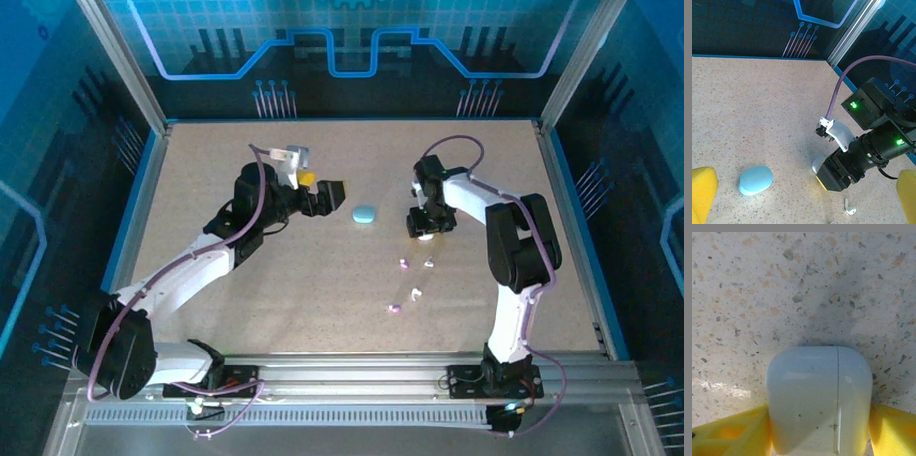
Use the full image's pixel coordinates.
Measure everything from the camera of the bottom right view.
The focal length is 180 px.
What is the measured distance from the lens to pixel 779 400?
7.3 centimetres

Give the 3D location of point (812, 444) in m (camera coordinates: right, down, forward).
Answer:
(0.003, 0.042, 0.075)

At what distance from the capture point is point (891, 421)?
0.07 m

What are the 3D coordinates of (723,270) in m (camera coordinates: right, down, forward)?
(-0.033, -0.030, 0.078)

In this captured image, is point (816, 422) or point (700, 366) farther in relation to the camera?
point (700, 366)

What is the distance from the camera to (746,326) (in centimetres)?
8.4

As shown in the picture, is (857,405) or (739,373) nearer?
(857,405)

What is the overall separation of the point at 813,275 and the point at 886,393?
2.60 inches

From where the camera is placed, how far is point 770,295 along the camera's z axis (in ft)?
0.26

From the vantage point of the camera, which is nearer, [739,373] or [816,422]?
[816,422]

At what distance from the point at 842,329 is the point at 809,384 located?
2.9cm

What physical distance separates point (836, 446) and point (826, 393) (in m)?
0.03

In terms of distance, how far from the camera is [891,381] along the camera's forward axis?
8.5 cm

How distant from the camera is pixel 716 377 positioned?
0.10 metres

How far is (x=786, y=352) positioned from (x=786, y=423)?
29 mm

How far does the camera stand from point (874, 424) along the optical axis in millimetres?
80

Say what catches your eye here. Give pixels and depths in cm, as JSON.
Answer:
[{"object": "white charging case", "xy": [818, 395], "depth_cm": 6.9}]

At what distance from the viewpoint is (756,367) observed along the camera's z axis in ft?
0.30
